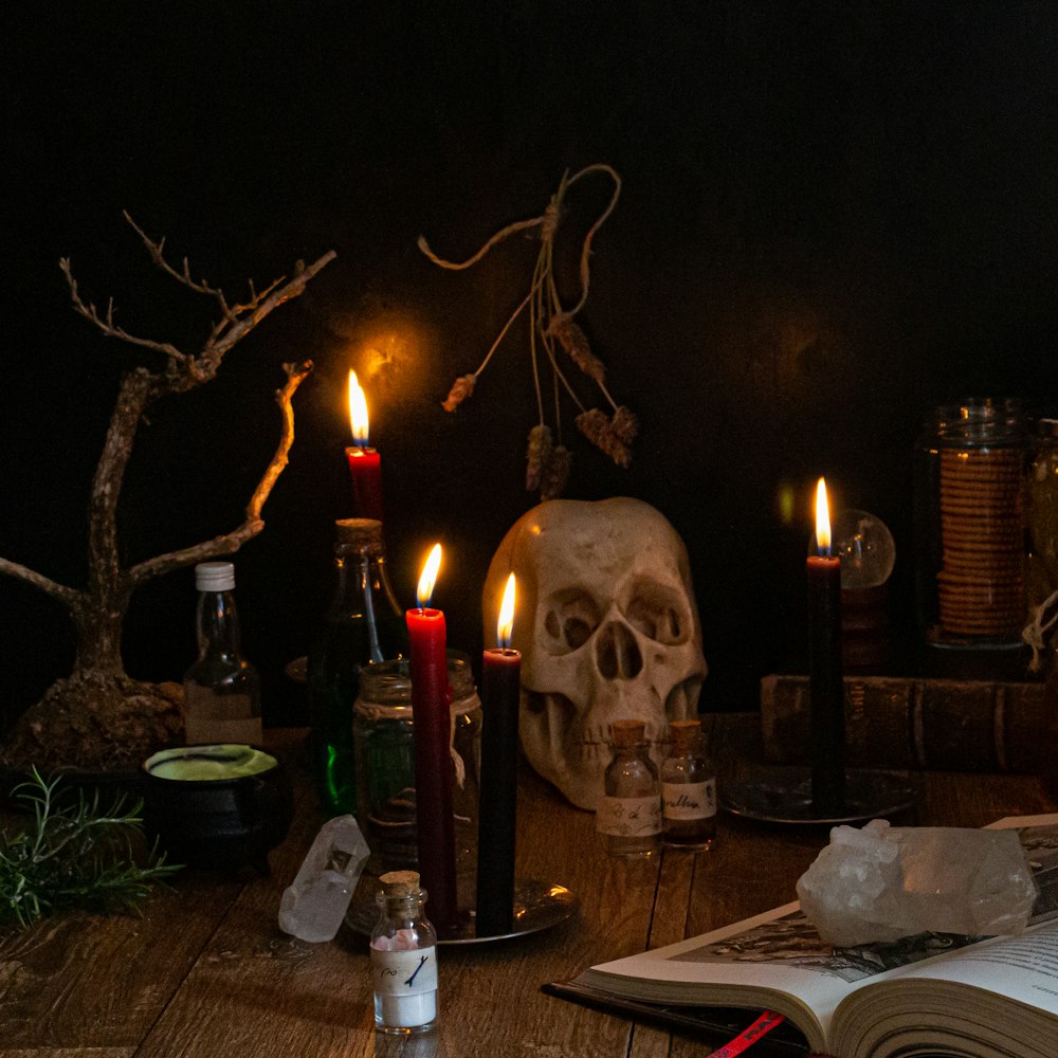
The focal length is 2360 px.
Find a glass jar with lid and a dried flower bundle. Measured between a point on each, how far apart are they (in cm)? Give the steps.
Glass jar with lid: pixel (972, 525), depth: about 167.8 cm
Dried flower bundle: pixel (552, 343), depth: about 177.3 cm
Difference across the image: about 32.8 cm
Depth difference = 177.3 - 167.8 = 9.5 cm
Straight-line distance = sqrt(difference across the image^2 + depth difference^2) = sqrt(32.8^2 + 9.5^2) = 34.1 cm
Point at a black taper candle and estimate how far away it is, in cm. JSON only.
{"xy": [826, 670], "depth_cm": 151.3}
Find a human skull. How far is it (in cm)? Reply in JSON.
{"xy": [597, 633], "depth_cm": 160.8}
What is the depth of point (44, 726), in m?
1.644
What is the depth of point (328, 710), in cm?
161.3
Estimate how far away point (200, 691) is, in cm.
165.8
